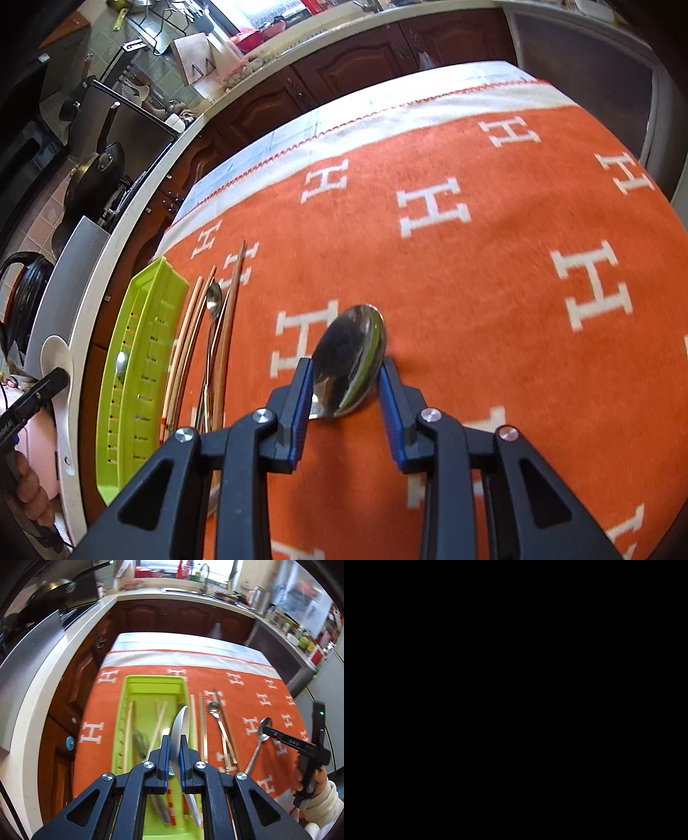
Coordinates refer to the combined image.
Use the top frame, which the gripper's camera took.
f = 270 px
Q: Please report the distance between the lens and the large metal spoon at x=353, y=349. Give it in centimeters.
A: 11.6 cm.
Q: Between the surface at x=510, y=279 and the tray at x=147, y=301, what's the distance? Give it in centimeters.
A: 29.4 cm.
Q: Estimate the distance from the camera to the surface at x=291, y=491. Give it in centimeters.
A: 11.6 cm.
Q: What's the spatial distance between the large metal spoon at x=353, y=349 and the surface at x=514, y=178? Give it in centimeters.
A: 15.3 cm.
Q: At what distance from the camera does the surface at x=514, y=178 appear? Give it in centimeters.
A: 13.8 cm.
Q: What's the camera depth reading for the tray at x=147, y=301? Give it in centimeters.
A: 20.5 cm.
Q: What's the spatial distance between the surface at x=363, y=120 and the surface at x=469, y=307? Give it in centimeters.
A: 25.1 cm.
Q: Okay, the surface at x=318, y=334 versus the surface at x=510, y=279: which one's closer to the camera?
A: The surface at x=510, y=279.
